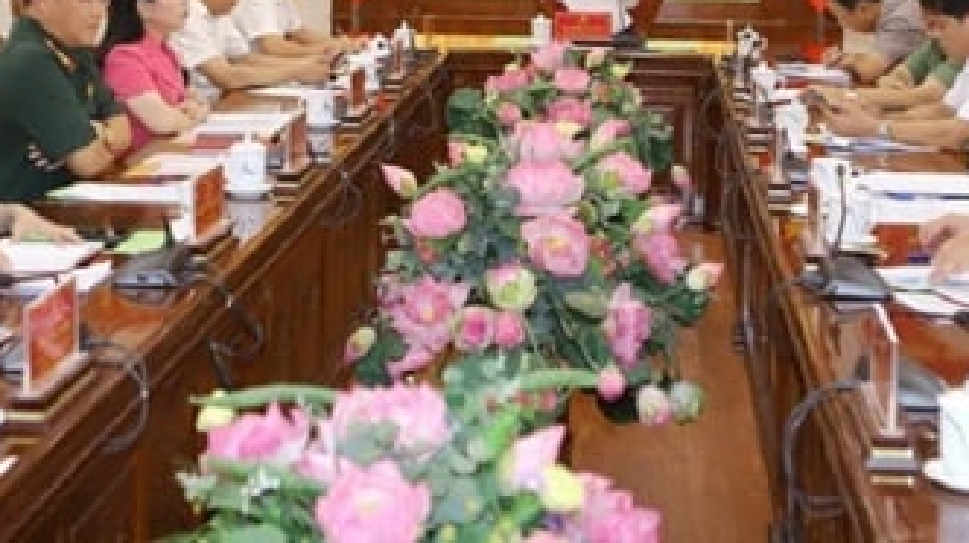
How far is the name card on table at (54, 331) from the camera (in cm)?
217.8
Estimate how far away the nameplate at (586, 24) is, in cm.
664.1
